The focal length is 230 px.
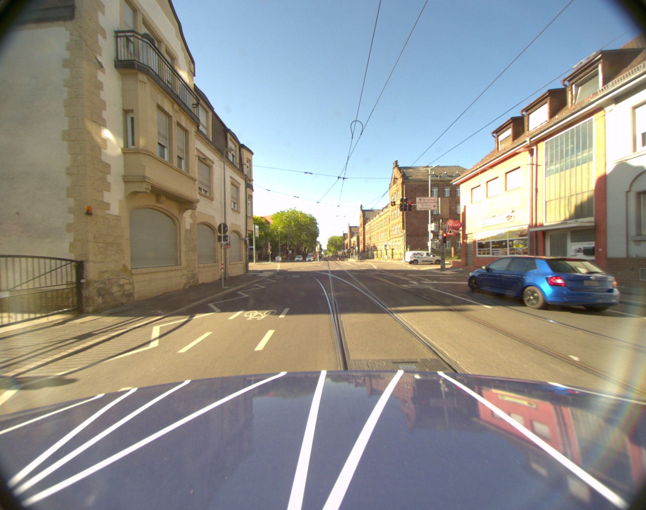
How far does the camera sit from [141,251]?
8.49 metres

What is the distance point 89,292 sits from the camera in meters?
6.42

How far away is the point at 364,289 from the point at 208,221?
9.96 m

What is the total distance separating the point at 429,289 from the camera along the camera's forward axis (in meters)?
9.54

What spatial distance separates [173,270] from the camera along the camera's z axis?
9838 millimetres

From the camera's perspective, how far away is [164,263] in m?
9.65

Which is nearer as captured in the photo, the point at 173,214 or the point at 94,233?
the point at 94,233

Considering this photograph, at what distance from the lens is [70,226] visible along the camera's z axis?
6338 millimetres

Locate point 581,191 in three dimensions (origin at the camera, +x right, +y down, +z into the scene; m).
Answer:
(11.51, -2.97, 10.16)

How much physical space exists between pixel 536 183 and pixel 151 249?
18.9 meters

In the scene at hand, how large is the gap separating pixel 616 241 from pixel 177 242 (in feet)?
59.9

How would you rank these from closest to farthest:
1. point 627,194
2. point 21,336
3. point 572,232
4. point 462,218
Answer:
point 21,336 → point 627,194 → point 572,232 → point 462,218

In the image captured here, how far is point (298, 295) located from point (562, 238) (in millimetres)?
14012

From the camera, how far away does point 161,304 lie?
320 inches

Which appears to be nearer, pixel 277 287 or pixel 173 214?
pixel 173 214

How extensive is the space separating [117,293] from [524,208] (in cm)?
1941

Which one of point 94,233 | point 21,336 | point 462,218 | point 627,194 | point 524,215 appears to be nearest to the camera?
point 21,336

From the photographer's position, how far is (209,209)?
537 inches

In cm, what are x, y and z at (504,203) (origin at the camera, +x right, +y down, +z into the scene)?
(1150, -345, 1444)

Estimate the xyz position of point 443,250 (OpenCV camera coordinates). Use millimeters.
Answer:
(25945, -1487, 49289)

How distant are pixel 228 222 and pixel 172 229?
6.10 metres

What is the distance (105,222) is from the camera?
22.7 feet

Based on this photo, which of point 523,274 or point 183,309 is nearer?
point 523,274
